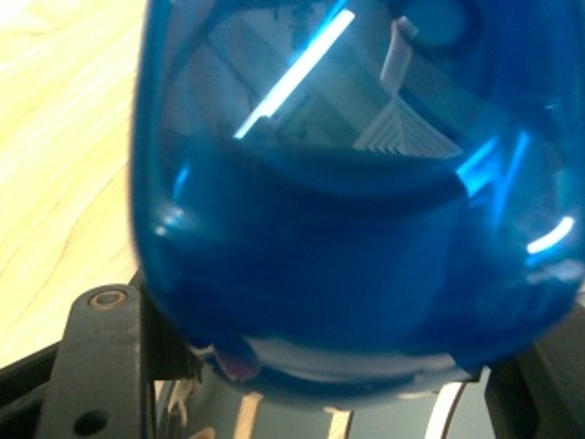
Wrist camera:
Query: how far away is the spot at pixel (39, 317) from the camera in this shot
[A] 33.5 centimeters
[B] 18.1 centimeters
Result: B
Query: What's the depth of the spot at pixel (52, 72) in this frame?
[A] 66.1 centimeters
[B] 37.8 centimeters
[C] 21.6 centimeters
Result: C
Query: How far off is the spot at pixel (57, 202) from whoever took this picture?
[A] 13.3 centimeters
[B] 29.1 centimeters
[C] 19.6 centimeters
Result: C
